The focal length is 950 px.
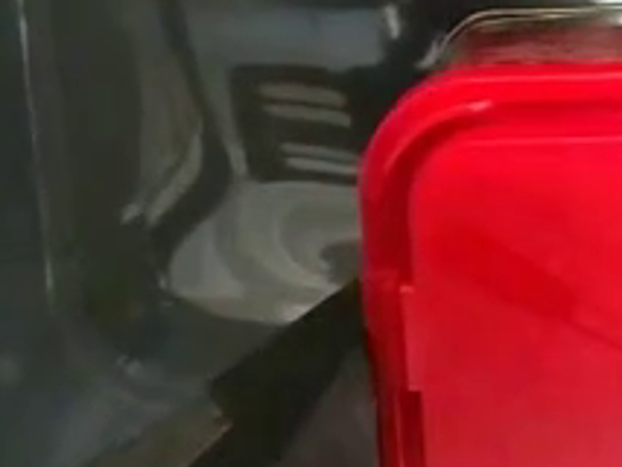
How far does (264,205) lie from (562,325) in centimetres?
10.9

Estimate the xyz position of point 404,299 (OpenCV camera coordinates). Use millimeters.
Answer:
(8, 6, 81)

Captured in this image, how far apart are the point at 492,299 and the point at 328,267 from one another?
0.340ft

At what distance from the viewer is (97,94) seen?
0.604 ft

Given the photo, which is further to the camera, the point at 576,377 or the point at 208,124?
the point at 208,124

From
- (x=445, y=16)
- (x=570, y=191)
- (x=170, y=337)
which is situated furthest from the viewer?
(x=170, y=337)

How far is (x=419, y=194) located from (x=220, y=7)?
0.11 m

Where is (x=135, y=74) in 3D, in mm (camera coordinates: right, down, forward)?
(-31, -29, 182)

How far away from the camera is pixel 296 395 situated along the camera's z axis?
78mm

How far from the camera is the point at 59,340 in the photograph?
0.20 m

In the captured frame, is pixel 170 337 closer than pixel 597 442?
No

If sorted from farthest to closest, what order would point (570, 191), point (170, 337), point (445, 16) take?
point (170, 337)
point (445, 16)
point (570, 191)

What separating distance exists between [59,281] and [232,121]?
0.151ft

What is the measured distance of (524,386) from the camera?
80mm

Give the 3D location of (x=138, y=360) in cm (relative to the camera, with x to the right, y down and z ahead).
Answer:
(-3.1, 2.4, 19.5)

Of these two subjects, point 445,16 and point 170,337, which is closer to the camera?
point 445,16

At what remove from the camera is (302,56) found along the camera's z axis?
6.90 inches

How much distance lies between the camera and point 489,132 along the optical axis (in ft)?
0.25

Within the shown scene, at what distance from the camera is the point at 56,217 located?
19.2cm

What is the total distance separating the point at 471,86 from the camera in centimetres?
7.7

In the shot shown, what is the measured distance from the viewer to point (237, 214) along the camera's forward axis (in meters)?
0.18

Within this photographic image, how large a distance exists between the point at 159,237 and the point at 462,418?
0.375ft
